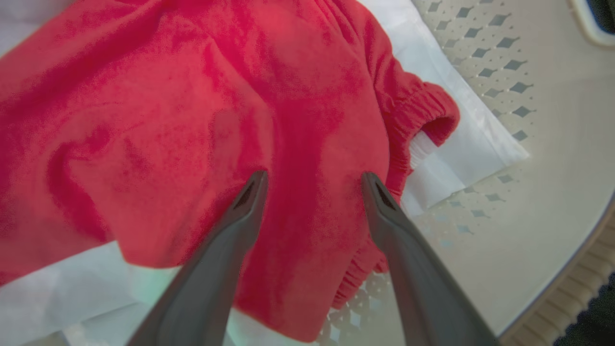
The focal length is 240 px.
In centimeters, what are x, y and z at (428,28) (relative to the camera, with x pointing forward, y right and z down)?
(15.5, 8.1, -9.2)

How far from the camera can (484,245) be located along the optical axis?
12.0 centimetres

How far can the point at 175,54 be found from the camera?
0.114m

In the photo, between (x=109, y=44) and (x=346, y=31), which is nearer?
(x=109, y=44)

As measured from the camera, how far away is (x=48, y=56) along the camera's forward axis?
0.319 ft

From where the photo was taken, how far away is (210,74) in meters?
0.117

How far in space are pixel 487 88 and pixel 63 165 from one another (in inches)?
8.99

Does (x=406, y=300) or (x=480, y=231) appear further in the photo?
(x=480, y=231)

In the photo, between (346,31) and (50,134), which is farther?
(346,31)

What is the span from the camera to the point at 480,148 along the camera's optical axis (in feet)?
0.488

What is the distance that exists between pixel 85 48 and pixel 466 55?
8.02 inches

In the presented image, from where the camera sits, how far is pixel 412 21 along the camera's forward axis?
0.156m

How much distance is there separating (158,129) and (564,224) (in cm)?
19.0

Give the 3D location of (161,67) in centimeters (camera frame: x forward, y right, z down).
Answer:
(11.2, -7.1, -4.7)

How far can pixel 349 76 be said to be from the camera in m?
0.122

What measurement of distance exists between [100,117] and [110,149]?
0.051 ft

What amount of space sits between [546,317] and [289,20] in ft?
0.559

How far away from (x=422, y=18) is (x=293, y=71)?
0.103 m

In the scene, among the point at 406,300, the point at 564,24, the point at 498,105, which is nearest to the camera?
the point at 406,300

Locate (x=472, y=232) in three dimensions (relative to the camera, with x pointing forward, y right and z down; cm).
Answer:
(12.9, 9.1, 3.7)

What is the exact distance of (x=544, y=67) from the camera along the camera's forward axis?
113 millimetres

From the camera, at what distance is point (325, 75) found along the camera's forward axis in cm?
12.1

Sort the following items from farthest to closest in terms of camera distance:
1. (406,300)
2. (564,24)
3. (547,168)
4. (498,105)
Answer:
(498,105), (547,168), (564,24), (406,300)
